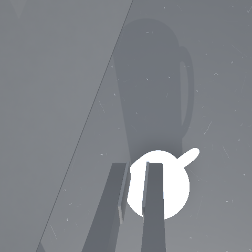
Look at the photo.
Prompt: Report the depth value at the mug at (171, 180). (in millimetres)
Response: Somewhere near 445 millimetres.

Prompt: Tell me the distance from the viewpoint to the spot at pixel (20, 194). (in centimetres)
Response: Approximately 113.2 centimetres.

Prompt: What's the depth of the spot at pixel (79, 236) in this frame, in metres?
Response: About 0.468 metres.

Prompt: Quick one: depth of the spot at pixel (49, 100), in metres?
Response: It's roughly 1.138 metres from the lens.

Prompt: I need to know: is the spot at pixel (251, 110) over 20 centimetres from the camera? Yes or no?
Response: yes

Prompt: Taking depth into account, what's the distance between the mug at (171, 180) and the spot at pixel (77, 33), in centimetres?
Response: ~90.7 centimetres

